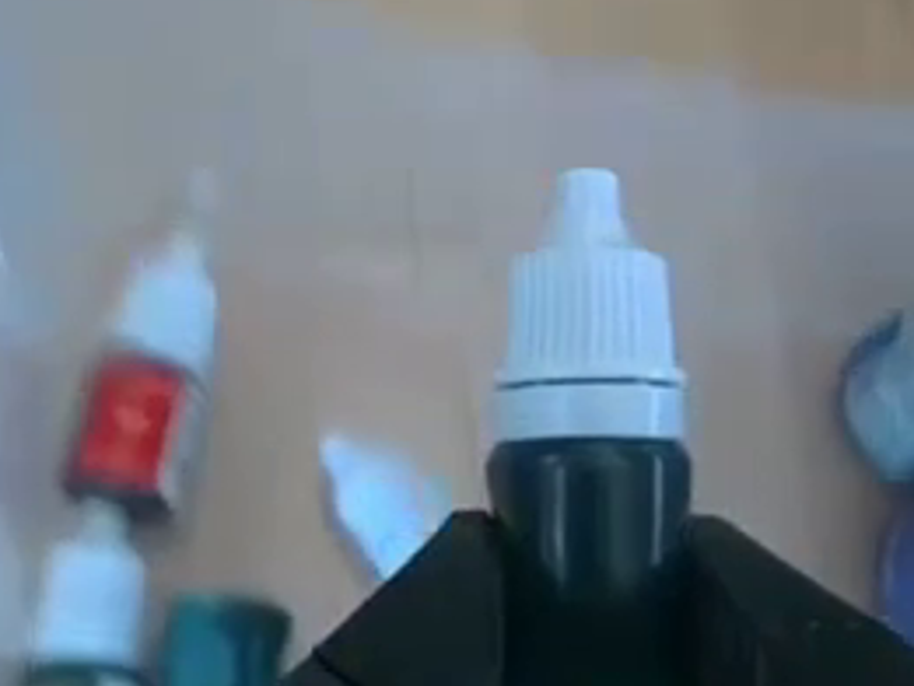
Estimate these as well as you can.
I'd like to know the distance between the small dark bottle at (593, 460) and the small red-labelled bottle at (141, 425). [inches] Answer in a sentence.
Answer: The direct distance between the small dark bottle at (593, 460) and the small red-labelled bottle at (141, 425) works out to 4.3 in.
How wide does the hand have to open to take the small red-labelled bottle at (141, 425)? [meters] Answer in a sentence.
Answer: To grasp the small red-labelled bottle at (141, 425), the gripper must open about 0.018 m.
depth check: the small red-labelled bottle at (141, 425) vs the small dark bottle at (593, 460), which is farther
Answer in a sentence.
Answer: Of the small red-labelled bottle at (141, 425) and the small dark bottle at (593, 460), the one sitting further away is the small red-labelled bottle.
